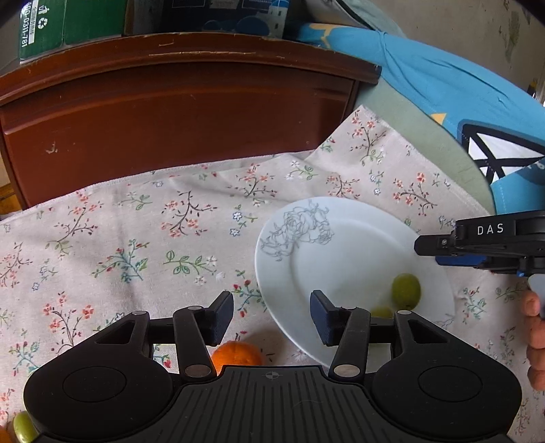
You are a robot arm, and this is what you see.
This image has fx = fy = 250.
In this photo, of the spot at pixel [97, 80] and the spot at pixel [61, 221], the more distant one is the spot at pixel [61, 221].
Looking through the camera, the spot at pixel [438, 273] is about 24.2 cm away.
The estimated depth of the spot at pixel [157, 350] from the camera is 15.1 cm.
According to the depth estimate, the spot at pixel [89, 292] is 16.3 cm from the camera.
